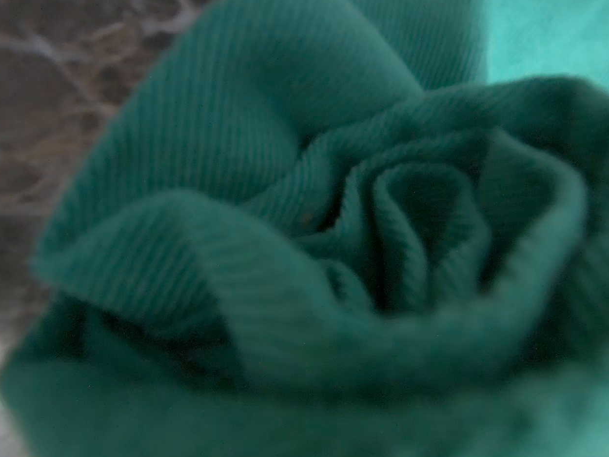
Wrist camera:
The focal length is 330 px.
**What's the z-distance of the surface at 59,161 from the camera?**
About 3.1 inches.

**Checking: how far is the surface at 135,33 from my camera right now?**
About 3.0 inches.

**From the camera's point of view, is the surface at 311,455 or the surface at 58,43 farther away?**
The surface at 58,43.

